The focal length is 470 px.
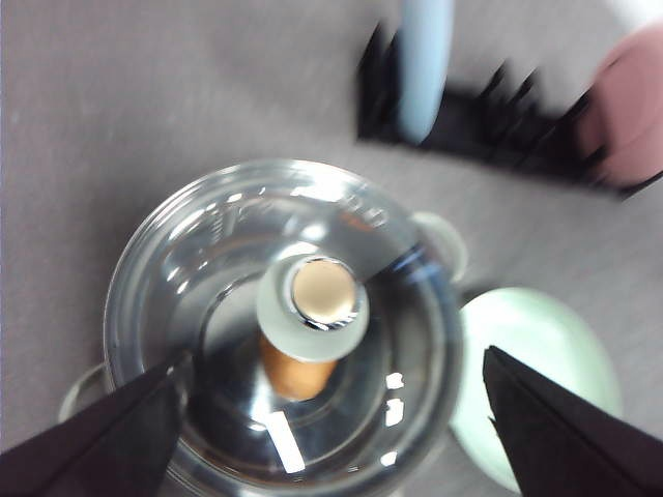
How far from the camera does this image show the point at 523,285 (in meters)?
0.556

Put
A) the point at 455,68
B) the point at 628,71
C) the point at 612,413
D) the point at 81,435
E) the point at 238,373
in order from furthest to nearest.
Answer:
the point at 455,68
the point at 628,71
the point at 612,413
the point at 238,373
the point at 81,435

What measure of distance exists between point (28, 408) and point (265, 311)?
23.9 cm

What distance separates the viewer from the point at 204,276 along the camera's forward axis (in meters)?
0.387

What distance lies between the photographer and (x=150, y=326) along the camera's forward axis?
31.9 cm

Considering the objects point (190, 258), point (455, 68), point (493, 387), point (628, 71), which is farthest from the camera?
point (455, 68)

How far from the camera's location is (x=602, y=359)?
1.687 ft

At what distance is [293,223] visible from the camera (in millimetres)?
400

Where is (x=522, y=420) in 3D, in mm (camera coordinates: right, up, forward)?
(39, -38, 104)

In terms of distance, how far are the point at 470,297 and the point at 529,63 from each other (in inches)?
16.36

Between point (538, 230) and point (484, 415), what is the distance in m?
0.250

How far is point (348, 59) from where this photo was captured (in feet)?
2.053

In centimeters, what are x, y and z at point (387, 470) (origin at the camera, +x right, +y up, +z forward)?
(2.8, -14.3, 30.3)

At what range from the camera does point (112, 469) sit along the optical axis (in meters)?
0.088

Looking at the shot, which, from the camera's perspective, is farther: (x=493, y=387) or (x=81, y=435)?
(x=493, y=387)

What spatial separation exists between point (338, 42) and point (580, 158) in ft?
1.189

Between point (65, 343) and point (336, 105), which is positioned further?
point (336, 105)

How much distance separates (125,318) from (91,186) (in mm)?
225

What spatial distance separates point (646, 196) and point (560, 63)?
0.245 m

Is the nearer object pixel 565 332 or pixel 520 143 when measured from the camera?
pixel 565 332

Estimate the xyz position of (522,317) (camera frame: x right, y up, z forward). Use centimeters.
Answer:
(19.9, -7.8, 52.8)

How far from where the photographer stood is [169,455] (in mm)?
111

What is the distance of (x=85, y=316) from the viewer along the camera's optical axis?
0.411 m
